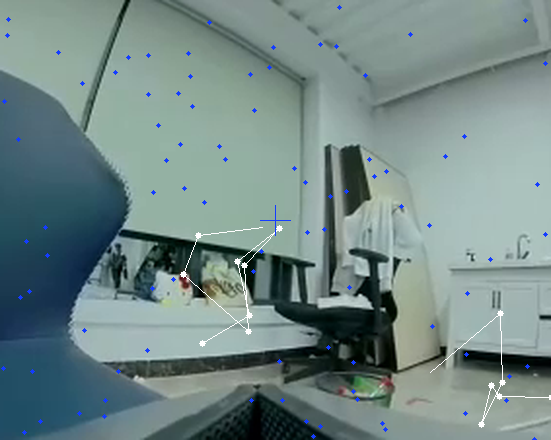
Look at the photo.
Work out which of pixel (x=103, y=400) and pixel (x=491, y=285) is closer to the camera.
pixel (x=103, y=400)
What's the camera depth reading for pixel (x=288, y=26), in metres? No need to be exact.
roughly 2.5 metres
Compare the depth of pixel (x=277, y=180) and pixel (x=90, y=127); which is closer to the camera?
pixel (x=90, y=127)
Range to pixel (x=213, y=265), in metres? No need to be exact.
roughly 2.0 metres
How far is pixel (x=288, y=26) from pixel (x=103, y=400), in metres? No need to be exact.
roughly 3.0 metres
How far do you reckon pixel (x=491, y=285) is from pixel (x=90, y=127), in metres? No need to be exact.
roughly 2.9 metres
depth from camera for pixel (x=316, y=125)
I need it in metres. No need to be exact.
roughly 2.7 metres
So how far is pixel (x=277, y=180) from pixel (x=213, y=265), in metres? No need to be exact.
roughly 0.9 metres
